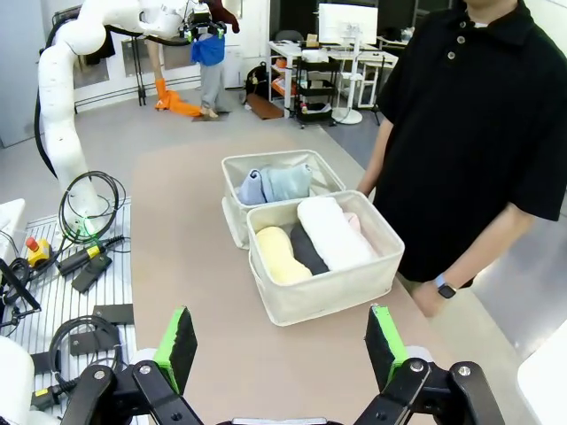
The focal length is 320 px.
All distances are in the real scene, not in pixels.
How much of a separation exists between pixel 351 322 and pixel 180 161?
31.09 inches

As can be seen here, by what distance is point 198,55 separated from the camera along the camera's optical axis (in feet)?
8.885

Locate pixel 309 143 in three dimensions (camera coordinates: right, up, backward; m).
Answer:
(0.235, 0.712, -2.948)

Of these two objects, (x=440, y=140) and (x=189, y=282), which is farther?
(x=189, y=282)

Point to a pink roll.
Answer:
[355,220]

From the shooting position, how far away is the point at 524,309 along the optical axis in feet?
5.272

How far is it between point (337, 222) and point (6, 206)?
4.366 ft

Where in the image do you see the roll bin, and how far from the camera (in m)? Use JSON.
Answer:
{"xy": [329, 297], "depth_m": 0.604}

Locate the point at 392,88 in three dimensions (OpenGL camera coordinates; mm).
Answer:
(281, 343, -756)

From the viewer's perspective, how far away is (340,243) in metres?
0.639

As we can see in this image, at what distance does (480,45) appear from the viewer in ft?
1.540

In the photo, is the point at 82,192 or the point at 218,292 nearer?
the point at 218,292

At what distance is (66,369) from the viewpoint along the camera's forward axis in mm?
626

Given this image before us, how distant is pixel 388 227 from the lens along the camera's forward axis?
649mm

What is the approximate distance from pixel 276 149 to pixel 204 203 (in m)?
0.380

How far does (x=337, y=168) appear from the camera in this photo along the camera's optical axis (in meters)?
2.673

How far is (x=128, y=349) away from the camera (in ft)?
2.310

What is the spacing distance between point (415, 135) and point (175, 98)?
338.2 cm

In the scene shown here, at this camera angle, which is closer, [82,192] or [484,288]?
[82,192]

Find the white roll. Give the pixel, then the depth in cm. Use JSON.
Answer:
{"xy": [330, 232], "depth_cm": 65.9}
